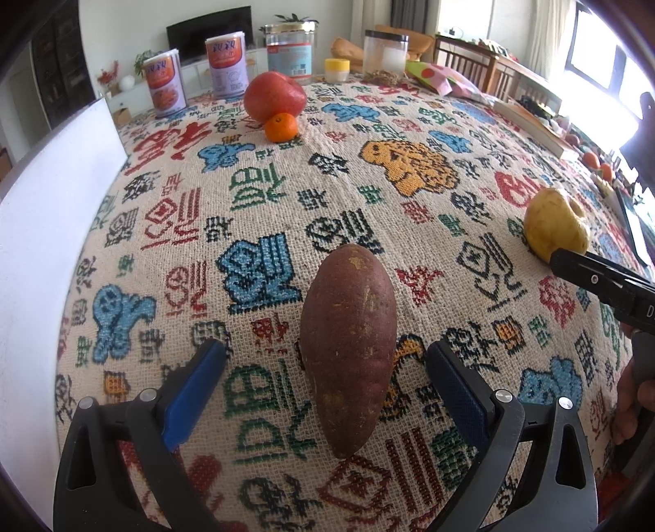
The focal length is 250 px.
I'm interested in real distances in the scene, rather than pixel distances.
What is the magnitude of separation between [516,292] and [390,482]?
13.8cm

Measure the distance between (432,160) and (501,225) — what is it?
95mm

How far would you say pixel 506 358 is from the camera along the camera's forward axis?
0.358 ft

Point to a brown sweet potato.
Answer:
(348, 352)

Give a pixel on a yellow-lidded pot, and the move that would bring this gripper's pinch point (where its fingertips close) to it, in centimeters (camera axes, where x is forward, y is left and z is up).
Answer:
(336, 70), offset (22.1, -2.2, 39.8)

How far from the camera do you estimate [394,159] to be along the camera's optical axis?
0.209 m

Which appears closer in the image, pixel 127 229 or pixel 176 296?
pixel 176 296

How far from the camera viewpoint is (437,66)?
0.365 meters

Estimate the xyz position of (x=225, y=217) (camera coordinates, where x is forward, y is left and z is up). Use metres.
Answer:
(0.165, 0.069, 0.037)

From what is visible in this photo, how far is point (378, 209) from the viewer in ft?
0.563

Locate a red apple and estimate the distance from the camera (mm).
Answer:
(274, 96), 204 mm

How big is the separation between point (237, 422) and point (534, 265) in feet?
0.728

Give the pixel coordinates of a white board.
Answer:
[44, 229]

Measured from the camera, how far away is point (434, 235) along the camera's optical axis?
15.8cm

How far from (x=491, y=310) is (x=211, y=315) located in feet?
0.527

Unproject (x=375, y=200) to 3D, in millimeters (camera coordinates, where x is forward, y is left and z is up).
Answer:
(177, -37, 51)

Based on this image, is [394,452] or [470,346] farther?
[470,346]

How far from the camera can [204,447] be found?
0.086 m

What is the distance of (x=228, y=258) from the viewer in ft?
0.479

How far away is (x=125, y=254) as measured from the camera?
146mm

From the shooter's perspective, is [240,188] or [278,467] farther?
[240,188]

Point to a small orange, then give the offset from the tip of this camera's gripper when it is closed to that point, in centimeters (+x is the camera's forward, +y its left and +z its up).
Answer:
[280,127], offset (8.1, 4.2, 17.2)
